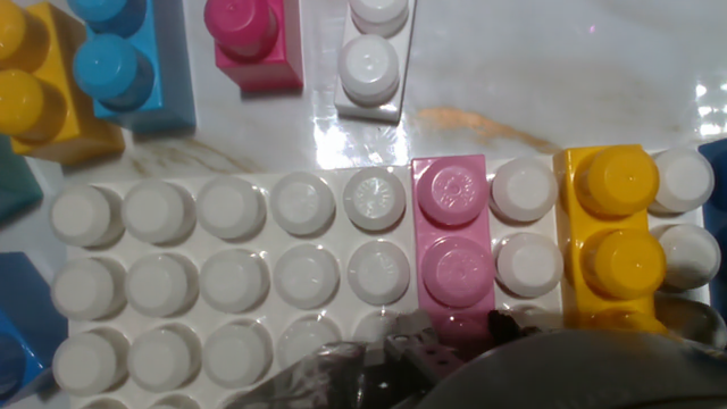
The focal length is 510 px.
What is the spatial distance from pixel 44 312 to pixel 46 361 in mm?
28

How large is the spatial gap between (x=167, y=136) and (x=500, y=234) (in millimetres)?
171

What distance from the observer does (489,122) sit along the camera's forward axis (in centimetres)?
25.5

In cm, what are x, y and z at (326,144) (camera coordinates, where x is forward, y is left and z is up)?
(25.8, 2.2, 3.2)

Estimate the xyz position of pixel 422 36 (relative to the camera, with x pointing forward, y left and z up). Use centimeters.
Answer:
(25.9, -2.6, 8.6)

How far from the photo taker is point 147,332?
0.223 metres

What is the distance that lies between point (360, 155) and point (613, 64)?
0.132 metres

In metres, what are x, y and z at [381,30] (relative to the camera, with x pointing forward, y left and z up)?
(0.230, -0.004, 0.080)

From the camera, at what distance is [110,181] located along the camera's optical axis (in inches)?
10.31

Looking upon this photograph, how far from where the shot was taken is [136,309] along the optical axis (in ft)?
0.732

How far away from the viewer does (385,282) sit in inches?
8.57

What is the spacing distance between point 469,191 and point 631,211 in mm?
63

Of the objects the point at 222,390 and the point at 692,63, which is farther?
the point at 692,63

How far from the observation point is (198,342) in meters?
0.232

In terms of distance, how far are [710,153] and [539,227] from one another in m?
0.079

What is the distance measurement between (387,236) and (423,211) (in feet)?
0.078

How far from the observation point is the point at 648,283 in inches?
7.73

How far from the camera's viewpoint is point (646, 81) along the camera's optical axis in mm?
253

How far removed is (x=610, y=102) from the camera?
9.97 inches

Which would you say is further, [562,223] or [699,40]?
[699,40]

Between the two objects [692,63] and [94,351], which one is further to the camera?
[692,63]
